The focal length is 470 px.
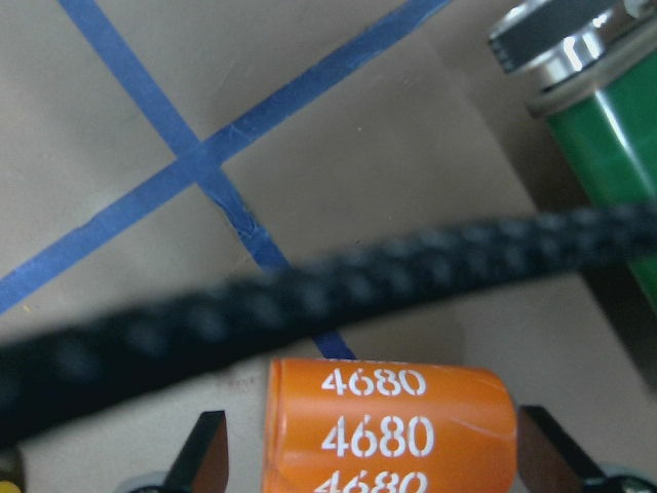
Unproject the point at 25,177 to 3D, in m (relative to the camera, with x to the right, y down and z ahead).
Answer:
(-0.107, -0.024, 0.164)

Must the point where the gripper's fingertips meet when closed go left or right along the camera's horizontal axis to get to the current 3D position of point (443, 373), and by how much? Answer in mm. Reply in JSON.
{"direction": "right", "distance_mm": 21}

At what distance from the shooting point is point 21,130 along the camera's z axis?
162 mm

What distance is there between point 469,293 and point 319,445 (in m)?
0.091

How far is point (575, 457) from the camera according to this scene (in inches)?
4.49

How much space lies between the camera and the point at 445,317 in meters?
0.191

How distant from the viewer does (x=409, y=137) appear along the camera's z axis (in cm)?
18.0

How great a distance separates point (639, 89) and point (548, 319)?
10.6cm

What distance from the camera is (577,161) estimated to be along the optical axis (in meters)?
0.132

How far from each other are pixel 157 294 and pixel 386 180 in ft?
0.313

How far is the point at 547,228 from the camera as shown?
0.591ft

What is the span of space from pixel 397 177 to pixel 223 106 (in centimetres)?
6.9

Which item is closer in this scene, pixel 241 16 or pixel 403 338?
pixel 241 16

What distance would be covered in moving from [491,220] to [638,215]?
0.057 meters

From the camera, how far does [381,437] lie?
12.9 centimetres

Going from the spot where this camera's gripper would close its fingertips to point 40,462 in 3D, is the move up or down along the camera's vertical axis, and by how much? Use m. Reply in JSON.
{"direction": "down", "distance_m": 0.023}

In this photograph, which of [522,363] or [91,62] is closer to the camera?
[91,62]

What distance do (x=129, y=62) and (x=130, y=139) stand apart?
2.6cm

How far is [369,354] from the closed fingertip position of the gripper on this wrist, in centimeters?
3.2

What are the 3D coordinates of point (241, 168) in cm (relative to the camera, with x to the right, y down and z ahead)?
(-3.3, -2.8, 17.4)

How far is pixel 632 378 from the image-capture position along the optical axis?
0.202 metres

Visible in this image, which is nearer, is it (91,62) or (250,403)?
(91,62)

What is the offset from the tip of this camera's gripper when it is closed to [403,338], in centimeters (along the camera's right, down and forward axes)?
(1.7, -2.1, 2.9)

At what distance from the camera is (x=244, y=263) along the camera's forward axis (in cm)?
17.8

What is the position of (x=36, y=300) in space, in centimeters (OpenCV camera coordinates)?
(-10.6, 2.0, 16.9)
